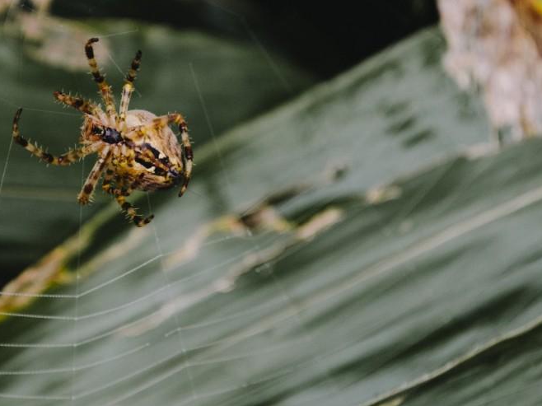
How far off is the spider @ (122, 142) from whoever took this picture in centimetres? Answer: 18.1 centimetres
